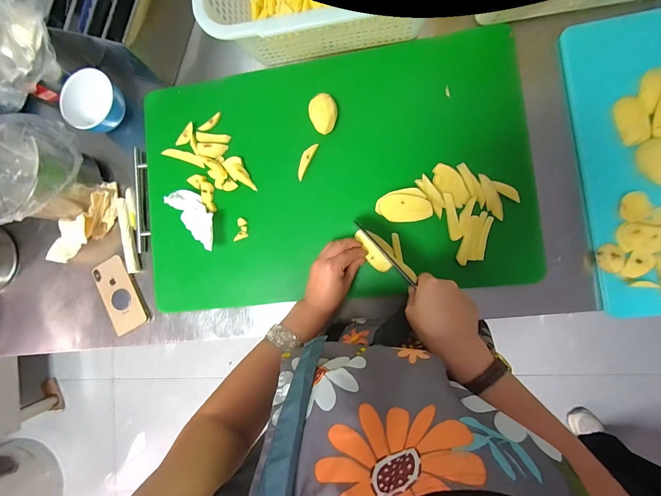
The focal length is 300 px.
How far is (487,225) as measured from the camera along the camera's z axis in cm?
44.1

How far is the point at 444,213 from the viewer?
18.16 inches

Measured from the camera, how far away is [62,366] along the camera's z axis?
1.365 m

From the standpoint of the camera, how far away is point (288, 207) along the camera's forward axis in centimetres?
50.3

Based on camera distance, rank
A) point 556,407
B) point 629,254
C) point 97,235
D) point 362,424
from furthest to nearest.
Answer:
point 556,407 > point 97,235 > point 629,254 > point 362,424

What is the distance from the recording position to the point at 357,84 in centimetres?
48.9

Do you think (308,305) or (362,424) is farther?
(308,305)

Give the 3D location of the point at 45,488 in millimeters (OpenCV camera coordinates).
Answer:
(-1294, 1089, 1338)

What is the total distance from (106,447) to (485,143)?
193.6 centimetres

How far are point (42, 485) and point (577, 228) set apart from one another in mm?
2193

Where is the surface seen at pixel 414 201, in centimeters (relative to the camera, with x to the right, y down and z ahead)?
(12.8, -7.1, 44.9)

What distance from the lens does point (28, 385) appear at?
4.160 feet

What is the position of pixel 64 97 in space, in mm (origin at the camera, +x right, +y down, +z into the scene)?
(-473, -268, 524)

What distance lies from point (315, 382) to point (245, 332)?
1.033ft

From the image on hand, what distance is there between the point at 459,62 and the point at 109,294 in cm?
72.8

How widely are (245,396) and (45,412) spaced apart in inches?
64.34

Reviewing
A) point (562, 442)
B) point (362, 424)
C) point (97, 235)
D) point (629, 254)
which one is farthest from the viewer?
point (97, 235)

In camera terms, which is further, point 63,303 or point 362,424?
point 63,303

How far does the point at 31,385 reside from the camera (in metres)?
1.283

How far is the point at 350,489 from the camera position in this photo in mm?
173

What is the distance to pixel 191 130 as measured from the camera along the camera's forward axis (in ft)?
1.712

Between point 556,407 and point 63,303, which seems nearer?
point 63,303

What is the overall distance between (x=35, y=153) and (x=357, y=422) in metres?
0.602
